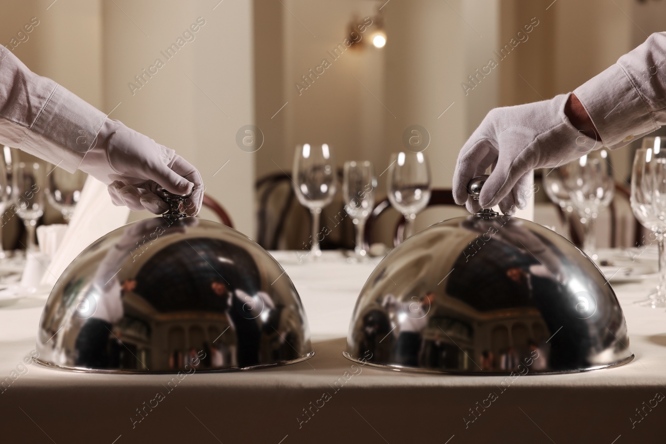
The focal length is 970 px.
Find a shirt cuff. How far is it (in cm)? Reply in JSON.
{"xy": [615, 107], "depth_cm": 97.3}
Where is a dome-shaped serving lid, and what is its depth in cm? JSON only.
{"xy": [488, 303], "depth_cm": 84.4}
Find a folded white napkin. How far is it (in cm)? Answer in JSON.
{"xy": [86, 226], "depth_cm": 130.1}
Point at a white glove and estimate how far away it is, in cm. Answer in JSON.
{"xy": [517, 152], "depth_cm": 93.7}
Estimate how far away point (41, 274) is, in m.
1.366
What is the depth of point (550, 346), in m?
0.842
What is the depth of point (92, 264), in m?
0.894
